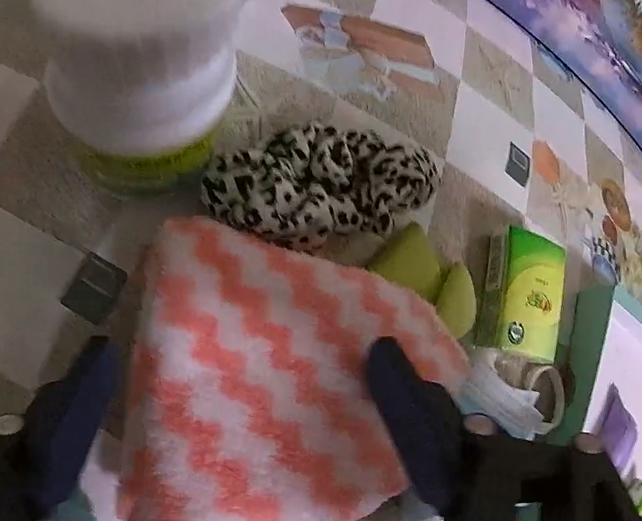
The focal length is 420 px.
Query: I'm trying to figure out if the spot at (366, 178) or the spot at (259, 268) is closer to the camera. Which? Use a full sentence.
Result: The nearer to the camera, of the spot at (366, 178) and the spot at (259, 268), is the spot at (259, 268).
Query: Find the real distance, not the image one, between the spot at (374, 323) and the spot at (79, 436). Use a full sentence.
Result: The spot at (374, 323) and the spot at (79, 436) sit about 9.2 cm from each other.
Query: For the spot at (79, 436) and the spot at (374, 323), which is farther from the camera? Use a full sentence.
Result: Looking at the spot at (79, 436) and the spot at (374, 323), the one further back is the spot at (374, 323).
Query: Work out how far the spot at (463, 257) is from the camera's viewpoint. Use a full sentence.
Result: From the look of it, the spot at (463, 257) is 21.1 cm from the camera.
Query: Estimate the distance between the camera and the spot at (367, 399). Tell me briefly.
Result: The spot at (367, 399) is at a depth of 11.8 cm.
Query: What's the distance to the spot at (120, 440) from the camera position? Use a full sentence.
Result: Relative to the camera, the spot at (120, 440) sits at a depth of 13.9 cm.
